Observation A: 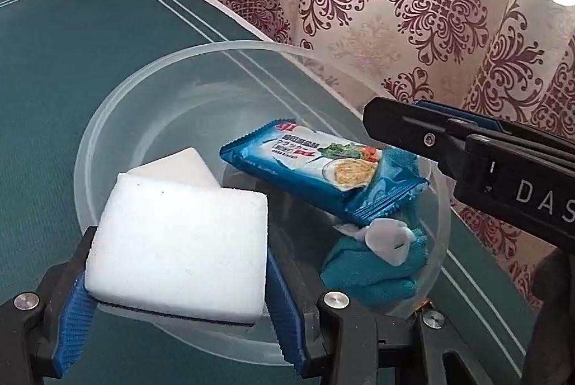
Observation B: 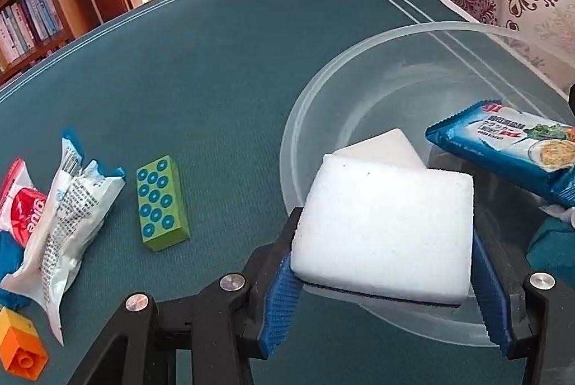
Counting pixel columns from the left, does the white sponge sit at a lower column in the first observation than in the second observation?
yes

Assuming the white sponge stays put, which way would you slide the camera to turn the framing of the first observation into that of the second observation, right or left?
left

